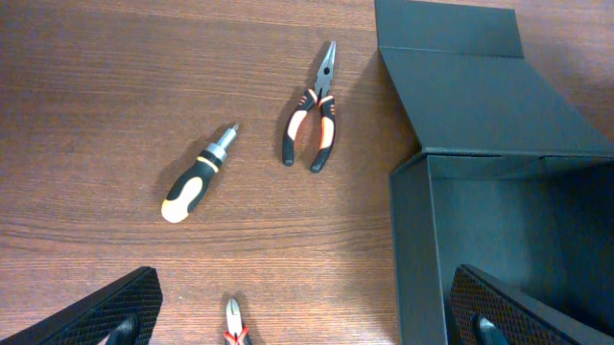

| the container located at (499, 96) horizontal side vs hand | Right. |
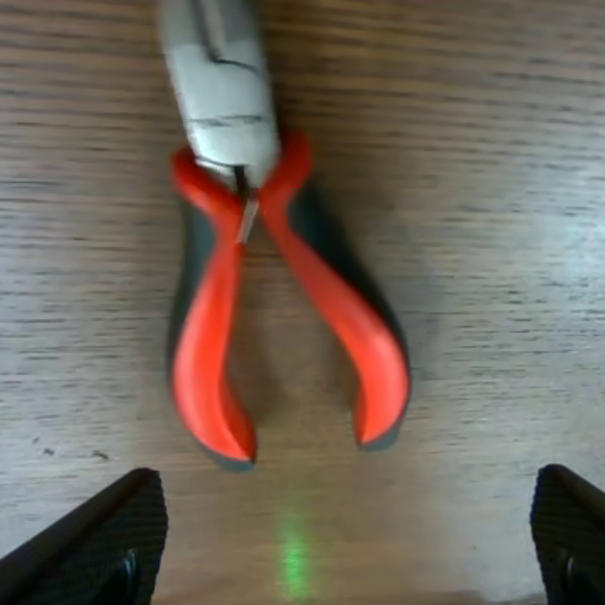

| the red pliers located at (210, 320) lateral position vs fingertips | Left: 25 millimetres. |
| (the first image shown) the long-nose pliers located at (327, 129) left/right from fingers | Right: 22 millimetres. |
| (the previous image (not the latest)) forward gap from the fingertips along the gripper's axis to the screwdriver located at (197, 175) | 195 millimetres. |
